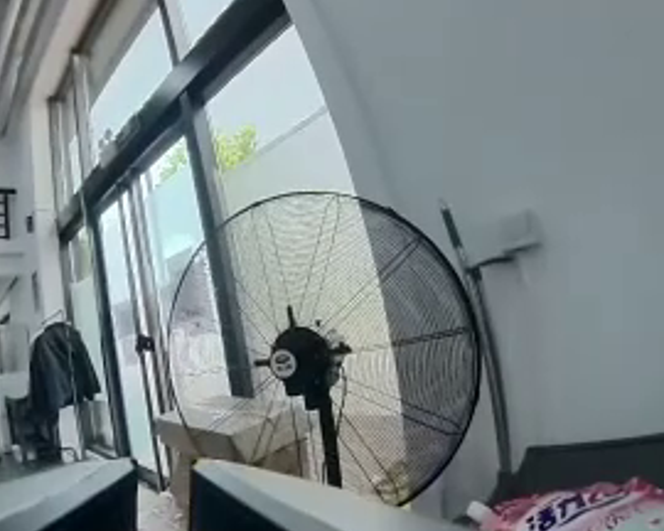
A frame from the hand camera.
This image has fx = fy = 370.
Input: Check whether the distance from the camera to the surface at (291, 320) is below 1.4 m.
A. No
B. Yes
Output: B
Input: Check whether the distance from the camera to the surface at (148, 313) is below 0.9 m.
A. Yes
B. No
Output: B
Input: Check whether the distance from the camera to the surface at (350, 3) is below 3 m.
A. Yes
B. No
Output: A
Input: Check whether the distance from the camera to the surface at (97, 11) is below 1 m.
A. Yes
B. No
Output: B
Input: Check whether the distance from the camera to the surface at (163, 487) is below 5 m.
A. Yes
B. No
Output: A
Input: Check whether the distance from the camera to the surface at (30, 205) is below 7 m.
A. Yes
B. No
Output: A
